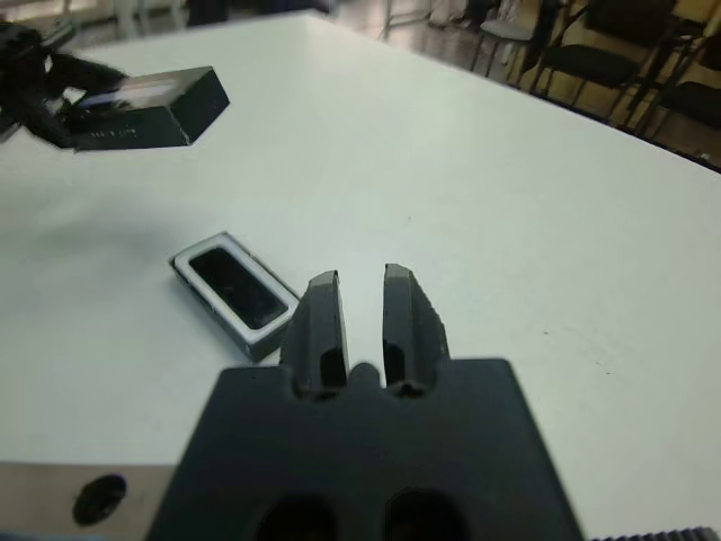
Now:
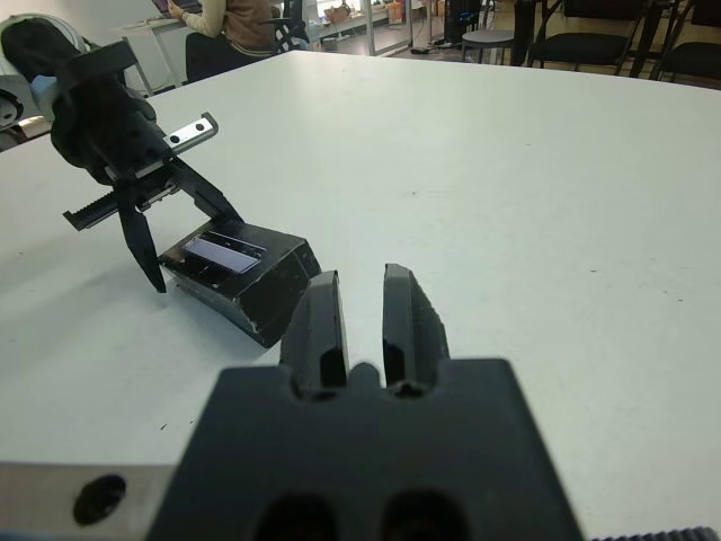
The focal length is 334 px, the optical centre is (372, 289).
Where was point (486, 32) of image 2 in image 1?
[505, 23]
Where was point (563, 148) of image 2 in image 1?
[548, 195]
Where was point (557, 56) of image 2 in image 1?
[567, 70]
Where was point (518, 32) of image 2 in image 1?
[536, 33]
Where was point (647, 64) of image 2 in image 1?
[649, 94]
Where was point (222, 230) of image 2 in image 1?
moved
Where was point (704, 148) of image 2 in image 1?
[670, 221]
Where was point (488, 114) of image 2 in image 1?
[488, 141]
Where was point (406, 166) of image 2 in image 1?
[402, 183]
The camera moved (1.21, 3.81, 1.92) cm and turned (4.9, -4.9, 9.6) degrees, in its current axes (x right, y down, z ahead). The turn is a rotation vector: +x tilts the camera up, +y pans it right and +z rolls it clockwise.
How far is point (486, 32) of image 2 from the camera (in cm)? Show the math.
Same point in image 1: (505, 23)
Lens distortion: small
Without the rotation = (505, 23) rotated by (-4.9, 4.9, -9.6) degrees = (486, 40)
Disparity in y = 40 - 32 = 8 px, too small to triangulate
Depth by eye ≈ 216.4 cm
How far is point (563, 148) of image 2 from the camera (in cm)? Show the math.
Same point in image 1: (548, 195)
Lens distortion: small
Without the rotation = (548, 195) rotated by (-4.9, 4.9, -9.6) degrees = (565, 191)
Disparity in y = 191 - 148 = 43 px
Pixels from centre = 191 - 289 = -98 px
Depth = (focal length · move down - pixels from centre · move ahead) / disparity = (334 · 3.81 - (-98) · 1.92) / 43 = (1272.54 - (-188.16)) / 43 = 1460.7 / 43 = 34.0 cm
